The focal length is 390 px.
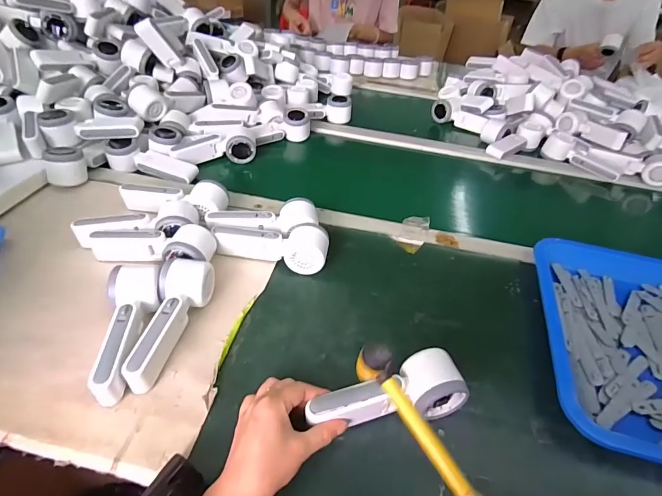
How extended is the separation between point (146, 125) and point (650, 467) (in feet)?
2.969

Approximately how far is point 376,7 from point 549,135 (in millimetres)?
988

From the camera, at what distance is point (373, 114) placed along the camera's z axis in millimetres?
1359

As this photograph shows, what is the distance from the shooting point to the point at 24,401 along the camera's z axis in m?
0.405

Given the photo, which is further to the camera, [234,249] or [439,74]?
[439,74]

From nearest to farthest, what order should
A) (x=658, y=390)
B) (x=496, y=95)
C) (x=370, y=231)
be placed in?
(x=658, y=390)
(x=370, y=231)
(x=496, y=95)

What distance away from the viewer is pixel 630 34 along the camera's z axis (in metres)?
1.553

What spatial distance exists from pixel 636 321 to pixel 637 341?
35 millimetres

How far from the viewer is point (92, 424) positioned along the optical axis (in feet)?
1.275

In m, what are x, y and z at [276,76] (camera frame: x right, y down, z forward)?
(-0.142, -0.445, 1.012)

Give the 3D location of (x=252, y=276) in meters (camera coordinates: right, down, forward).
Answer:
(-0.111, 0.041, 0.553)

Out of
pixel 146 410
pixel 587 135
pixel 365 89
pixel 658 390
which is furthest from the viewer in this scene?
pixel 365 89

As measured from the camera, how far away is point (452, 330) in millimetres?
493

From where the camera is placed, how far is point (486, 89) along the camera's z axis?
3.288ft

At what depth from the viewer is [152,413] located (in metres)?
0.399

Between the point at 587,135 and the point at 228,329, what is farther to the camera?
the point at 587,135

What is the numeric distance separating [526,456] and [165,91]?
93.0 cm

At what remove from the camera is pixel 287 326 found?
1.617 ft

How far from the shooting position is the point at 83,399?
1.346 ft

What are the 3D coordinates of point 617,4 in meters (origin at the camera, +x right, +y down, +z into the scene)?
(1.098, -0.934, 1.493)

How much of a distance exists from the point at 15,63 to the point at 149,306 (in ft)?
2.173

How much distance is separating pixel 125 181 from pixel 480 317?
65.6 centimetres

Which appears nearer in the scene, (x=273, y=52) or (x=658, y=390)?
(x=658, y=390)
